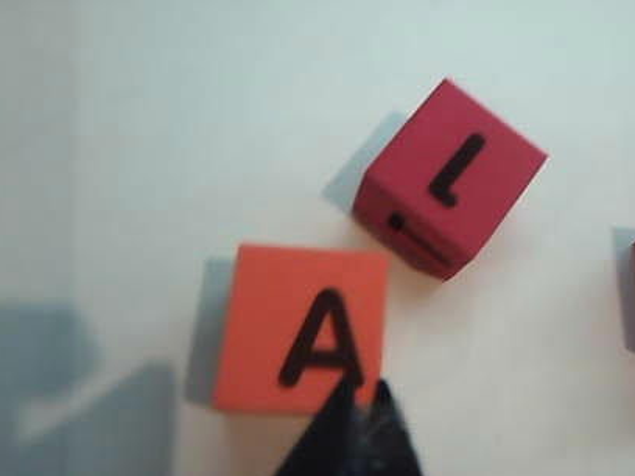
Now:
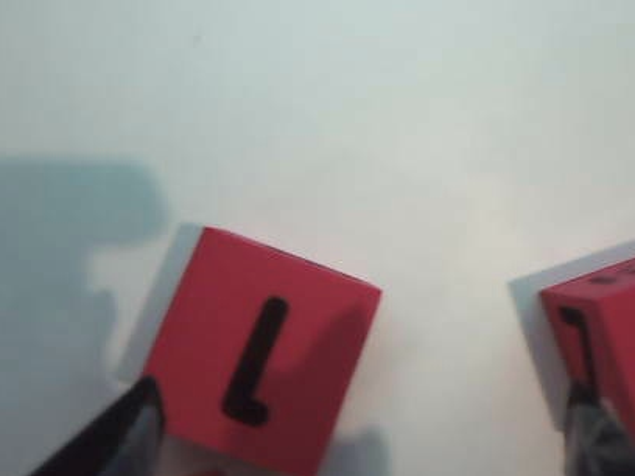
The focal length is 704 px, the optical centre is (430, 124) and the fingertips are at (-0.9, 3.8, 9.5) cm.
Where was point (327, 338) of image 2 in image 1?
[506, 170]
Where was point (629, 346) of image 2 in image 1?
out of view
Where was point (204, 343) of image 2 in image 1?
[426, 145]
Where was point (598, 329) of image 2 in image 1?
out of view
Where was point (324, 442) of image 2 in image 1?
[486, 237]
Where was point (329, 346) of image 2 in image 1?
[506, 175]
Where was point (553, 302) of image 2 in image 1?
out of view
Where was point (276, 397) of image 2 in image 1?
[464, 194]
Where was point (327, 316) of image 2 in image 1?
[509, 158]
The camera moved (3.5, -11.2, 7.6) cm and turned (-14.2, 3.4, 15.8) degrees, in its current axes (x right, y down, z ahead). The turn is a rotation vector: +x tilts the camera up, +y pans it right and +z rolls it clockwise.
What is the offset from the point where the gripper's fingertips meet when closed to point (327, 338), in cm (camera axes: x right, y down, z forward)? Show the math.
Same point in image 1: (506, 170)
Lens distortion: small
Without the rotation = (506, 170) rotated by (14.2, -3.4, -15.8) degrees = (451, -21)
Shift in y = -21 - 338 = -359 px
Pixels from centre = -21 - 124 = -145 px
Depth = (focal length · move down - pixels from centre · move ahead) / shift = (704 · (-11.2) - (-145) · 7.6) / (-359) = (-7884.8 - (-1102)) / (-359) = -6782.8 / (-359) = 18.9 cm
Right of the camera = (x - centre x) · depth / focal length = (327 - 430) · 18.9 / 704 = -2.8 cm
Down from the camera = (y - centre y) · depth / focal length = (338 - 124) · 18.9 / 704 = 5.7 cm
Offset = (right, down, depth) - fingertips = (-2.8, 5.7, 18.9) - (-0.9, 3.8, 9.5) = (-1.9, 1.9, 9.4) cm
Would the fingertips close on that exact spot? no
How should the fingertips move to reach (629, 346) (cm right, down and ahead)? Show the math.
Same point in image 1: out of view, so can't triangulate
Estimated depth ≈ 20.3 cm
Right of the camera = (x - centre x) · depth / focal length = (629 - 430) · 20.3 / 704 = 5.7 cm
Down from the camera = (y - centre y) · depth / focal length = (346 - 124) · 20.3 / 704 = 6.4 cm
Offset = (right, down, depth) - fingertips = (5.7, 6.4, 20.3) - (-0.9, 3.8, 9.5) = (6.6, 2.6, 10.8) cm
Would the fingertips close on that exact spot? no
